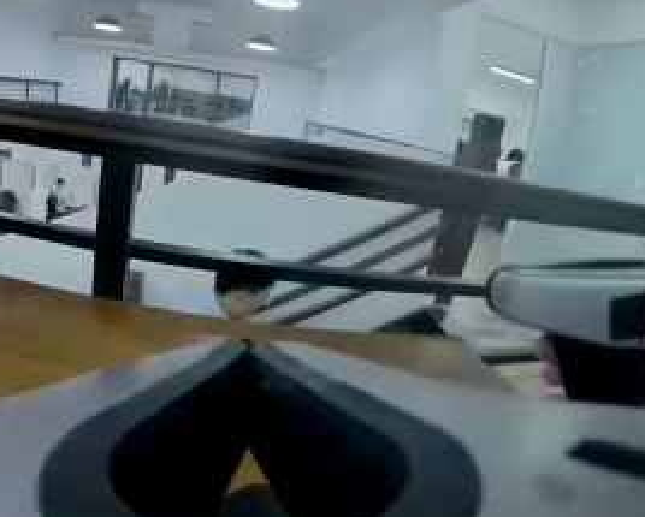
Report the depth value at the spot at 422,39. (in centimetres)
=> 323.0 cm from the camera.
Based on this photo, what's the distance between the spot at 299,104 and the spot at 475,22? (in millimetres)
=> Best guess: 3414 mm.
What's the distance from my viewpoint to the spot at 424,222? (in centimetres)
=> It's about 244.4 cm away.
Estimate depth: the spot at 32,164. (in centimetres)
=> I'd estimate 554.9 cm.
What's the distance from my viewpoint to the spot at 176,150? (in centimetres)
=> 50.4 cm, roughly.
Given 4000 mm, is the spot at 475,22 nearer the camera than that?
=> yes
